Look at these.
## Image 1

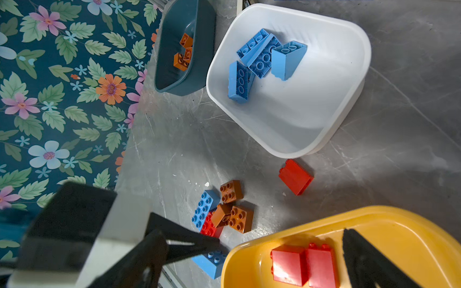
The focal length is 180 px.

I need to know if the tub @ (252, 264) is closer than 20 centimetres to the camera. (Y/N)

N.

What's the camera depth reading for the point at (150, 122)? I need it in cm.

62.8 centimetres.

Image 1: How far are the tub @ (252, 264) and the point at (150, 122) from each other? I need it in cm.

52.0 centimetres.

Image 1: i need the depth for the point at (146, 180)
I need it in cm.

57.8 centimetres.

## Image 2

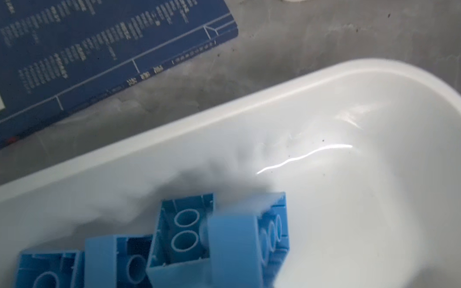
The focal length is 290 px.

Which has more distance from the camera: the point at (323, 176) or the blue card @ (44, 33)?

The blue card @ (44, 33).

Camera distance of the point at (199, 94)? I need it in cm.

19.9 centimetres.

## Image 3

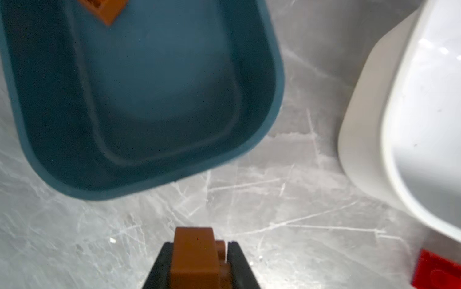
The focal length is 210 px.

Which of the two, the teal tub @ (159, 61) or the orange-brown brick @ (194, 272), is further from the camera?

The teal tub.

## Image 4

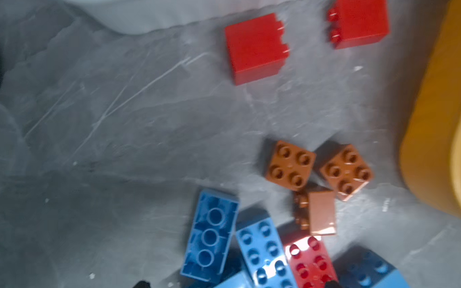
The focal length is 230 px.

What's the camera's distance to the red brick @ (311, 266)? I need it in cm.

17.0 centimetres.

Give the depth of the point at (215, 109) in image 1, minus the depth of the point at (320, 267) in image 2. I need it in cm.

25.1 centimetres.

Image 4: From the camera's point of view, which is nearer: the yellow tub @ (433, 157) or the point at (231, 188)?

The yellow tub @ (433, 157).

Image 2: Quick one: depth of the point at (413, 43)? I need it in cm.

19.8 centimetres.

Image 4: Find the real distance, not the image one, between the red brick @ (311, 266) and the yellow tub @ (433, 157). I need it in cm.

11.2 centimetres.

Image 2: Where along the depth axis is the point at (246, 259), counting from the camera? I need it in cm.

11.2 centimetres.

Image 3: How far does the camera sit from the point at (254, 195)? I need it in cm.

18.9 centimetres.

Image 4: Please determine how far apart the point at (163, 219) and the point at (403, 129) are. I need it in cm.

22.0 centimetres.

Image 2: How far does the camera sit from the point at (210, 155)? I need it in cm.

14.5 centimetres.

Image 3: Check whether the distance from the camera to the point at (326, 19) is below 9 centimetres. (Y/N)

N.

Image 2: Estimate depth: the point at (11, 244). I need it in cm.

14.0 centimetres.

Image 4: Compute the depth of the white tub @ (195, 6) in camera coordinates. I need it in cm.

17.3 centimetres.

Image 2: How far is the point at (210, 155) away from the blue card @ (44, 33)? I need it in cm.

13.9 centimetres.

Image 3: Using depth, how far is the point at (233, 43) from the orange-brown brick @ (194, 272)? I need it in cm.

16.3 centimetres.

